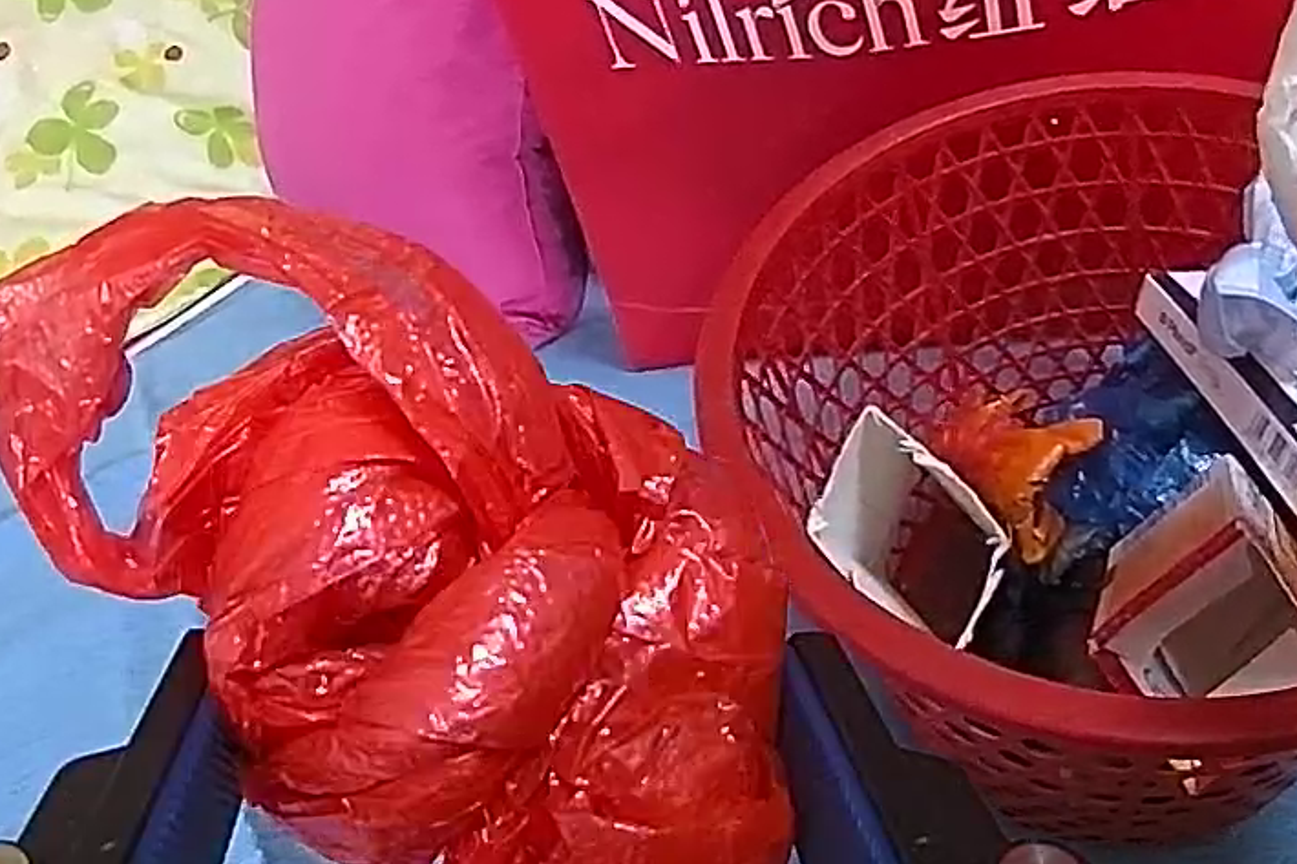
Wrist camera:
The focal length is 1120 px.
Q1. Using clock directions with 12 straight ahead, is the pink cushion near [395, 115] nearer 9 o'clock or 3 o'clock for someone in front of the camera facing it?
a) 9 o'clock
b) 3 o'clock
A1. b

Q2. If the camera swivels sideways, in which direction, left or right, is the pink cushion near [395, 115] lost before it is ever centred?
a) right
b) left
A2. a

